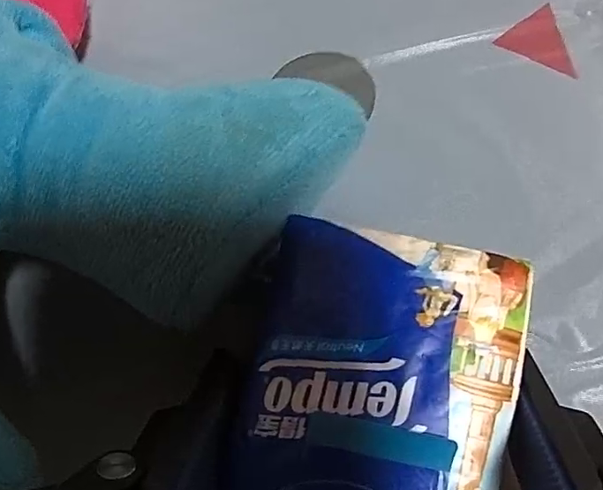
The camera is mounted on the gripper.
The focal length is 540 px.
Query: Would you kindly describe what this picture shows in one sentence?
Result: A dark gripper is at a blue Tempo tissue pack, next to a light blue plush item on a grey surface with a red triangle and a grey circle.
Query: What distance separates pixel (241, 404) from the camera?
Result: 4.1 inches
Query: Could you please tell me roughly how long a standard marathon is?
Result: About 42.2 kilometres
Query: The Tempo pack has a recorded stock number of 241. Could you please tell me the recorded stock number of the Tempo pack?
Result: The recorded stock number of the Tempo pack is 241.
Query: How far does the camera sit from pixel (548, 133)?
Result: 5.4 inches
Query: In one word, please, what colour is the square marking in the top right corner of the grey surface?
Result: Triangle
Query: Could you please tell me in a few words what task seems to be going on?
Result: Gripping a tissue pack
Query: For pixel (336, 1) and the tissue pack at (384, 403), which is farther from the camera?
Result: pixel (336, 1)
